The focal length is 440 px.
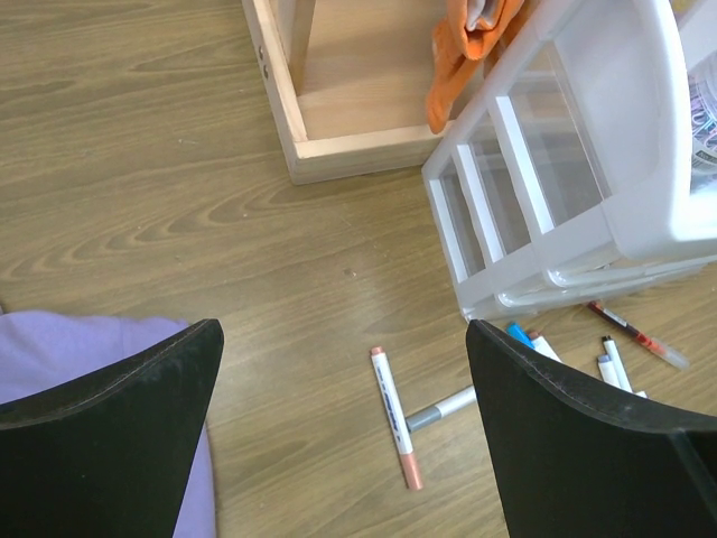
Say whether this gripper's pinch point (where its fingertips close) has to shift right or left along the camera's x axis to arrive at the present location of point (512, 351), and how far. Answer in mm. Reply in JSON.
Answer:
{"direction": "right", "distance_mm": 44}

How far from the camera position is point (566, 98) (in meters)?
0.268

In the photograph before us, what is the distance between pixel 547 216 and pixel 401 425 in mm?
206

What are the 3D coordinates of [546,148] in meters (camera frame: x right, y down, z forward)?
(0.127, -0.086, 0.299)

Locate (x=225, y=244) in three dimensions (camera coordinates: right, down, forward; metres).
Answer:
(-0.121, -0.026, 0.391)

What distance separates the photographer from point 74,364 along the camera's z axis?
29.9 centimetres

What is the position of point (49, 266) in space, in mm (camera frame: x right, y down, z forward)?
(-255, -7, 355)

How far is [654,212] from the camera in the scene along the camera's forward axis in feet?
0.707

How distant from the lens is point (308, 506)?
35.0 centimetres

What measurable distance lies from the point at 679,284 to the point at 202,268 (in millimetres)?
514

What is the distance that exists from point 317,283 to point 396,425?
0.466 ft

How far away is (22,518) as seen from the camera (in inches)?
2.61

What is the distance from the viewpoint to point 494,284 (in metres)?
0.359

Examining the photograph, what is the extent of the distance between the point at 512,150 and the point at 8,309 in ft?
1.318

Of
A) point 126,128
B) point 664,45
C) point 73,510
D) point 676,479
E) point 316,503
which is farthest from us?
point 126,128

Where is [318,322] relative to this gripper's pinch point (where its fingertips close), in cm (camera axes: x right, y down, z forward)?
(-3.2, 2.4, 24.2)

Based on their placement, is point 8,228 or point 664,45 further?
point 8,228

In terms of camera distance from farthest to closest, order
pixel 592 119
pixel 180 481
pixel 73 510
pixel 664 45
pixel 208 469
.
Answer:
pixel 208 469
pixel 592 119
pixel 664 45
pixel 180 481
pixel 73 510

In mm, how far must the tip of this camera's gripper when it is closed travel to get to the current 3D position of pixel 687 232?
181

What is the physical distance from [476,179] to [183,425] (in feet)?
1.039

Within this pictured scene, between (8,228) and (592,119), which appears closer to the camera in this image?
(592,119)

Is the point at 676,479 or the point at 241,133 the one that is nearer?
the point at 676,479

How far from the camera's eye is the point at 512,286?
339 mm

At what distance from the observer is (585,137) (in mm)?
258

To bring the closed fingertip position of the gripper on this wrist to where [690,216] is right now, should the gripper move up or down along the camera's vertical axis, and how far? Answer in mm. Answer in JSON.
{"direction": "up", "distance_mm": 47}

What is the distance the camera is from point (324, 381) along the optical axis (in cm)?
37.8

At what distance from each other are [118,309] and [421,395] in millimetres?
269
